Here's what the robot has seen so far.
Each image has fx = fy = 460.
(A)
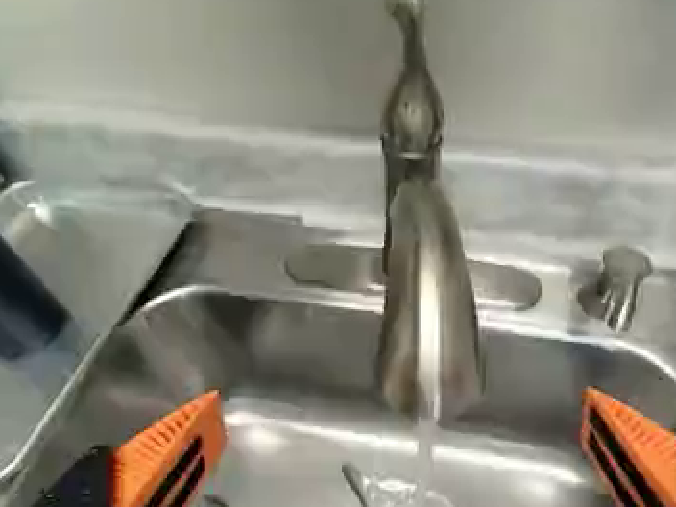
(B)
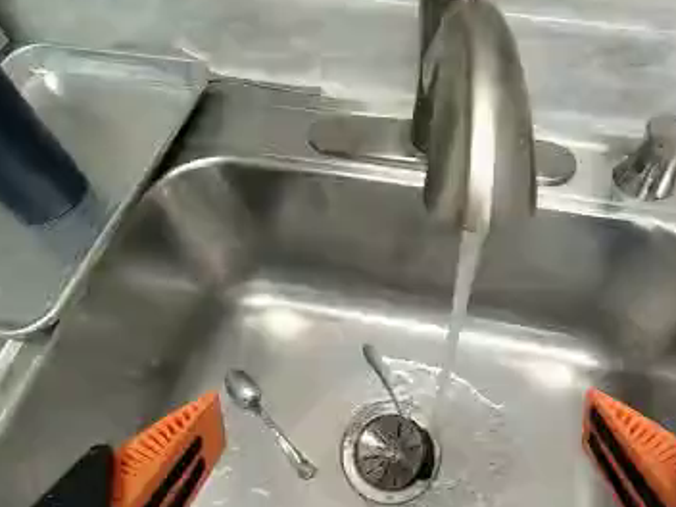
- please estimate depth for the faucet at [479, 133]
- Approximately 19.3 cm.
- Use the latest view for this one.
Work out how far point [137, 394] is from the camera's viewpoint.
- Approximately 48.5 cm.
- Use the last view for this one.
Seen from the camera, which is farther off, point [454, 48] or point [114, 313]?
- Point [114, 313] is further away.
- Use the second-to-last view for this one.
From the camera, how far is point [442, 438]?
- Estimated at 52.6 cm.
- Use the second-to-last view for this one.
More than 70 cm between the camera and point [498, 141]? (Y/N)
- N
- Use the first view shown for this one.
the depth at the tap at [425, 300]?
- Maybe 20.2 cm.
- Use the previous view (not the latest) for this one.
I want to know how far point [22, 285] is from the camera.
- Roughly 42.3 cm from the viewpoint.
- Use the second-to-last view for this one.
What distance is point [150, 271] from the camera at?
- I'd say 49.3 cm.
